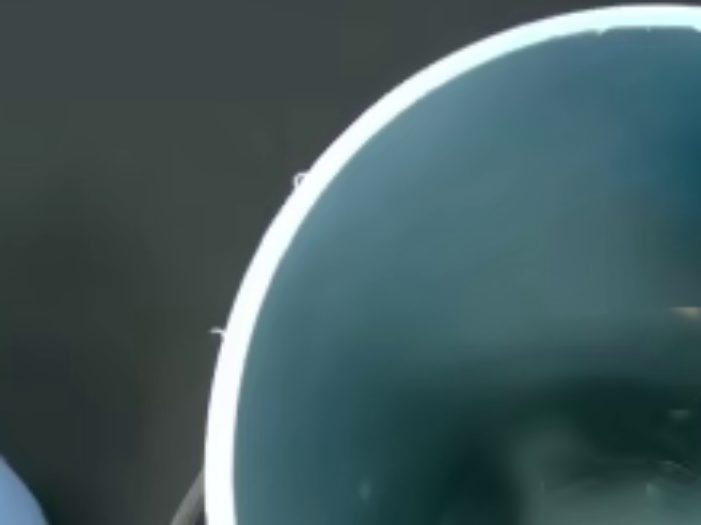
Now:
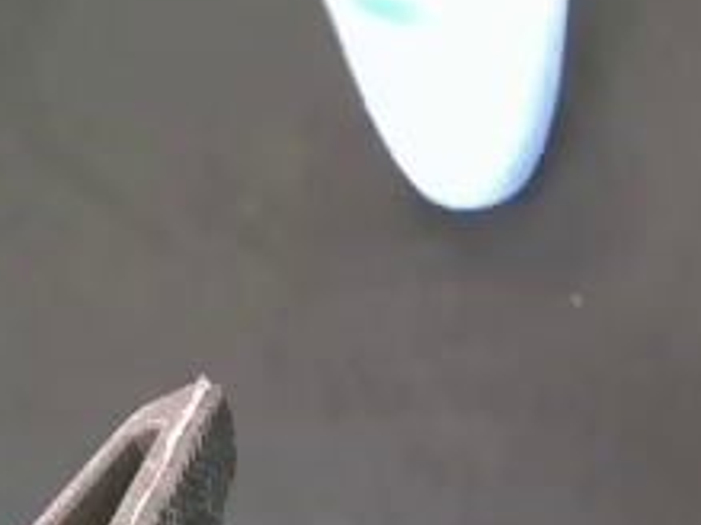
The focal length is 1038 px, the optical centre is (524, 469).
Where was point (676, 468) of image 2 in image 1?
out of view
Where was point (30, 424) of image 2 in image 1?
out of view
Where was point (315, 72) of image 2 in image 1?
out of view
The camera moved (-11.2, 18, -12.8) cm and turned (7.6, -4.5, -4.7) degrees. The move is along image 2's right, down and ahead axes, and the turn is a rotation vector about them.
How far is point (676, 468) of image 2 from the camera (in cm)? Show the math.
In image 1: out of view, so can't triangulate
Depth: about 35.8 cm
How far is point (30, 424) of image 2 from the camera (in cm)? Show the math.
In image 1: out of view, so can't triangulate
Depth: about 37.8 cm
